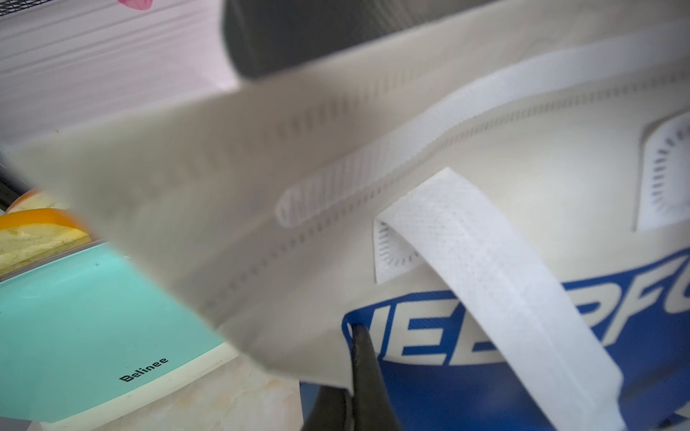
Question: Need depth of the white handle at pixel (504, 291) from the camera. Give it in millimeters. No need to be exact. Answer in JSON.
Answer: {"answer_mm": 72}

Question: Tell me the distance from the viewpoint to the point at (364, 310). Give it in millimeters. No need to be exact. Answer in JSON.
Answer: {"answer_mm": 89}

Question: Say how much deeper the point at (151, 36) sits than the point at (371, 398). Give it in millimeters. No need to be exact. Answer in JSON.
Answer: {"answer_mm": 225}

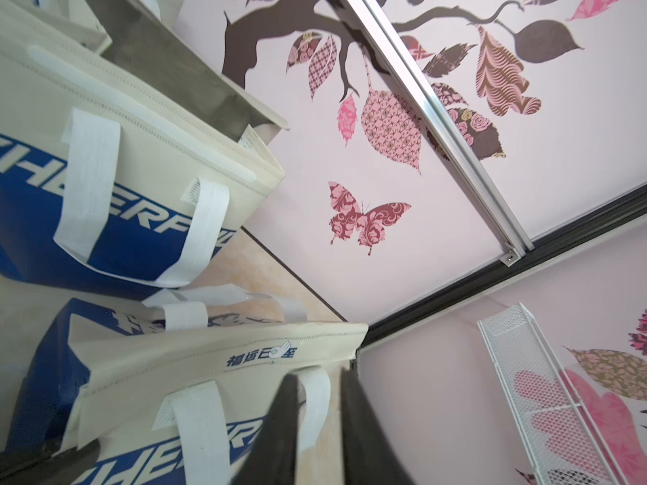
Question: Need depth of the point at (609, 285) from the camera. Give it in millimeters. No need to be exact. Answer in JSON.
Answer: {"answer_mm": 466}

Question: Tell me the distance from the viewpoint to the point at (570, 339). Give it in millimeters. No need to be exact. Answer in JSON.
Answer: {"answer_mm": 458}

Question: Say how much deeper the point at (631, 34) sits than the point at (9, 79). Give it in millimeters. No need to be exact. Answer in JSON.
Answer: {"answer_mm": 231}

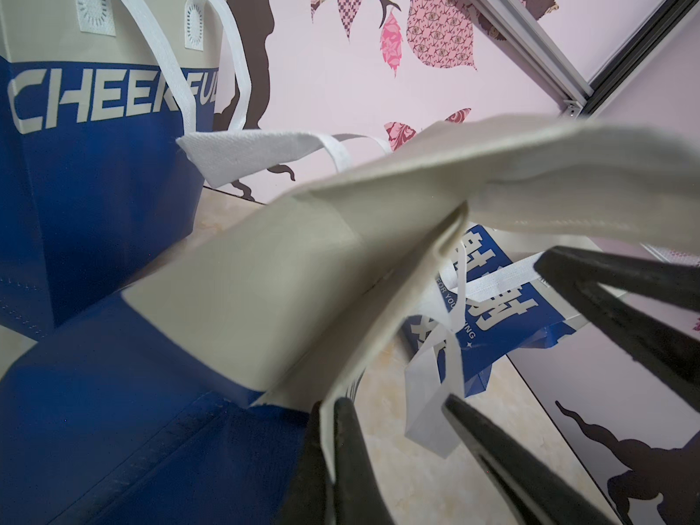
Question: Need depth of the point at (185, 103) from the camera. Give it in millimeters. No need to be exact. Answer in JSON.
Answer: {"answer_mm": 193}

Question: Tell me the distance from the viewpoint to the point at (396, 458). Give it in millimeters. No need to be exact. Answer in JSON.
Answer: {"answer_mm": 325}

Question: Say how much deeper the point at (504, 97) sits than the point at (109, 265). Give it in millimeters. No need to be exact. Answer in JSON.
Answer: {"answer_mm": 370}

